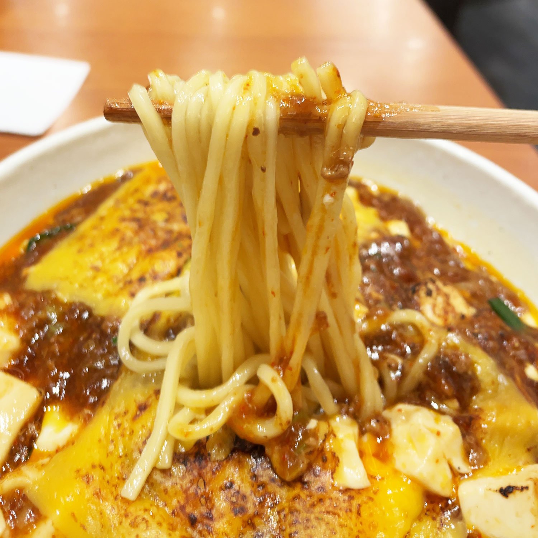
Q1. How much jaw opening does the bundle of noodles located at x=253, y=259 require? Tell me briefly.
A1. About 5.5 cm.

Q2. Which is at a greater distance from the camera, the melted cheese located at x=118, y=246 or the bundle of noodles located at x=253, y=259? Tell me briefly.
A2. Farther: the melted cheese

